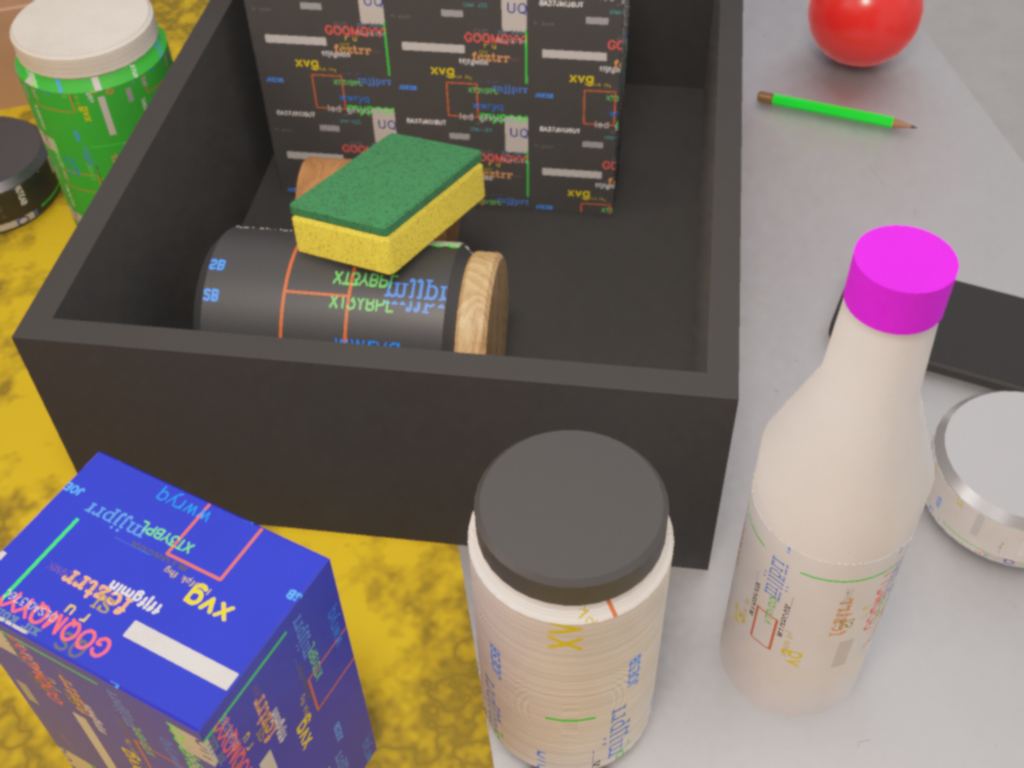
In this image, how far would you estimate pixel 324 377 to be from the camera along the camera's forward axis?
1.581ft

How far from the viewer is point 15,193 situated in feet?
2.321

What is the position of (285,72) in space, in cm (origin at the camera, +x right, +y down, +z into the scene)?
(-12.9, -17.8, 67.2)

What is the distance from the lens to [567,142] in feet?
2.232

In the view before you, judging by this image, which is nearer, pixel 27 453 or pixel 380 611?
pixel 380 611

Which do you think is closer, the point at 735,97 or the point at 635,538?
the point at 635,538

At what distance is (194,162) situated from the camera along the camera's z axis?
635 millimetres

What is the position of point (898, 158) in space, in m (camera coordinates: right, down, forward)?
(0.247, -0.144, 0.751)

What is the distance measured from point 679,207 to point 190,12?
1.396 feet

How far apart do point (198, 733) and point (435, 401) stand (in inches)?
6.98

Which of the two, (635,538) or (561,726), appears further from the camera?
(561,726)

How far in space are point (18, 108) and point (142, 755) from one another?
0.563 metres

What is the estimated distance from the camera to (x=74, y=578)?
1.258ft

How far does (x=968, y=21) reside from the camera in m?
2.502

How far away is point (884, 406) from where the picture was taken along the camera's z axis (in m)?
0.371

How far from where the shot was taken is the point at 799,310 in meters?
0.660

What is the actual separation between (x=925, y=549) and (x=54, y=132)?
0.506 m
